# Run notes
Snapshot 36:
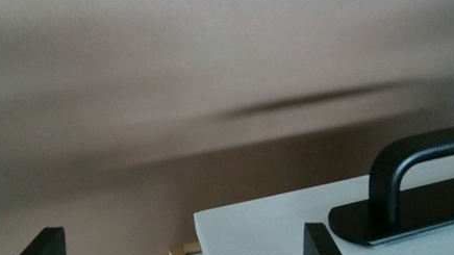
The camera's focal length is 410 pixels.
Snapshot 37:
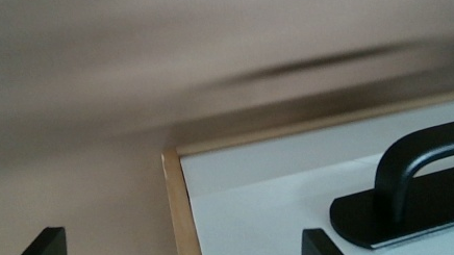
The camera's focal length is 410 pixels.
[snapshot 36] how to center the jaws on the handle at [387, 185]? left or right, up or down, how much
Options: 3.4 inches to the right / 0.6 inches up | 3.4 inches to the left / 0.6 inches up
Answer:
3.4 inches to the right / 0.6 inches up
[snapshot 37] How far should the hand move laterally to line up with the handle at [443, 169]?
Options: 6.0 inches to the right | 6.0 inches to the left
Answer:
6.0 inches to the right
